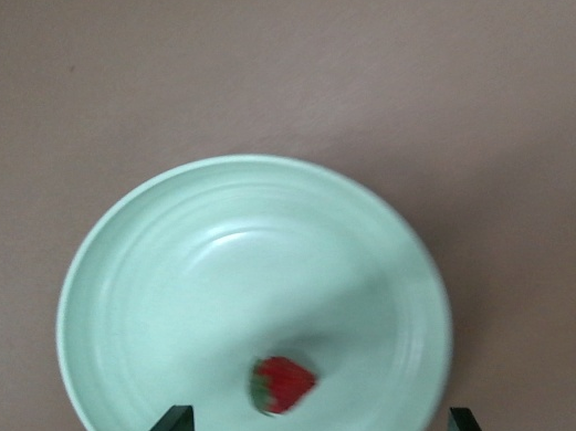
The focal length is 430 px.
Give your best guess for how wide the strawberry is. around 1.2 inches
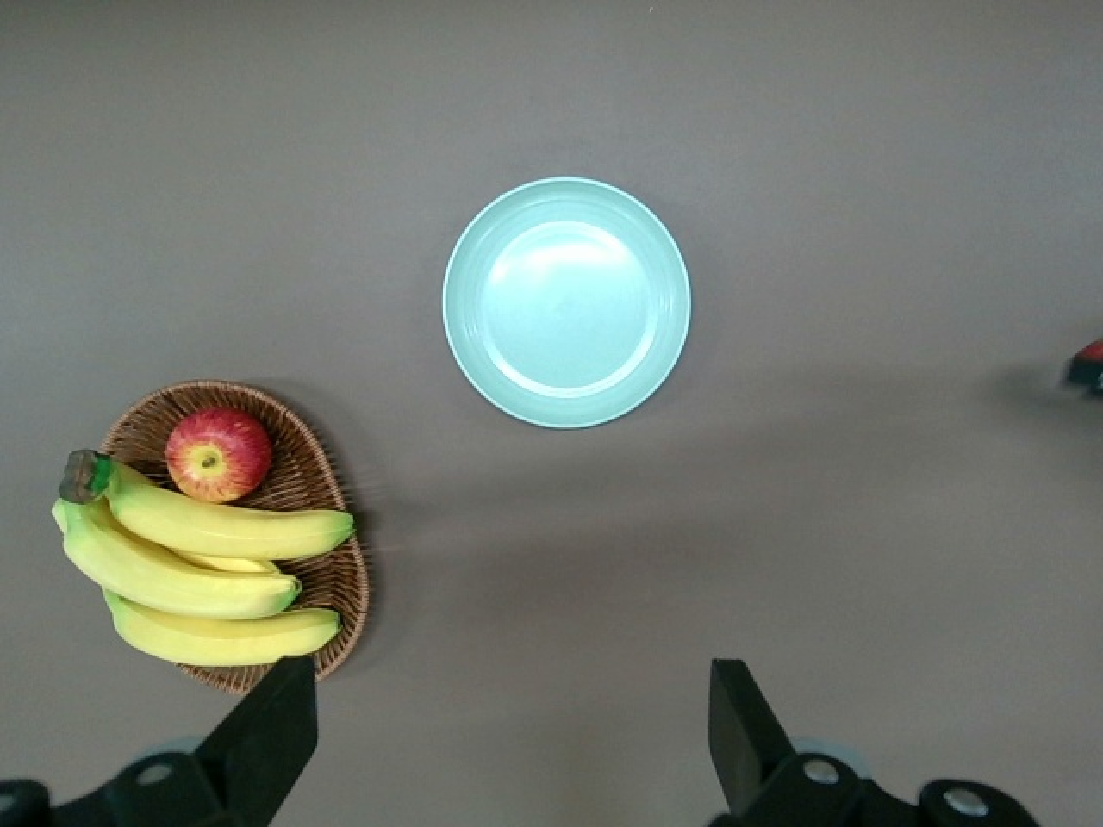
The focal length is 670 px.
Give your best guess for how wide the plate at 564,279 is. around 7.8 inches
